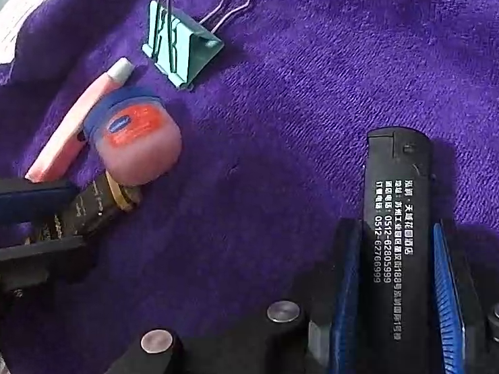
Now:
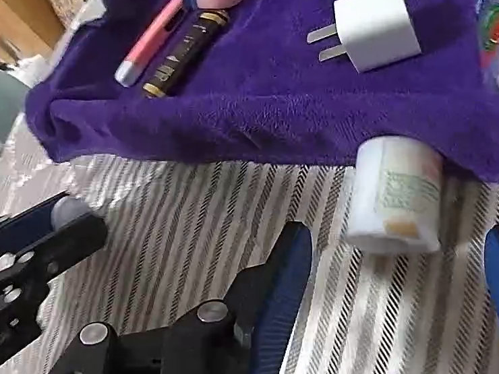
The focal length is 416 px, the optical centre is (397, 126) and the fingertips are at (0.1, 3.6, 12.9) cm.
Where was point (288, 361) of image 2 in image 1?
out of view
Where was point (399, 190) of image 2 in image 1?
out of view
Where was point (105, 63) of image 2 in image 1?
[14, 134]
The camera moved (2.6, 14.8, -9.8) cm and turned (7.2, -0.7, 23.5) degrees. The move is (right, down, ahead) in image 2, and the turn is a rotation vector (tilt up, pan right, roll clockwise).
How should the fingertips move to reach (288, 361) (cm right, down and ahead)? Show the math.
Same point in image 1: out of view, so can't triangulate
Estimated depth: about 12.4 cm
Right of the camera: about -3.7 cm
Down from the camera: about 8.1 cm
Offset = (right, down, depth) - fingertips = (-3.7, 8.1, 12.4) - (0.1, 3.6, 12.9) = (-3.8, 4.5, -0.5) cm
Between the fingers? no
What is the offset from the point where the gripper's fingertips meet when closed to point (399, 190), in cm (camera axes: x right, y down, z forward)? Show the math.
Same point in image 1: out of view, so can't triangulate
Estimated depth: about 11.8 cm
Right of the camera = (x - centre x) * depth / focal length = (399 - 397) * 11.8 / 416 = 0.1 cm
Down from the camera = (y - centre y) * depth / focal length = (190 - 126) * 11.8 / 416 = 1.8 cm
Offset = (right, down, depth) - fingertips = (0.1, 1.8, 11.8) - (0.1, 3.6, 12.9) = (0.0, -1.8, -1.1) cm
Between the fingers? no
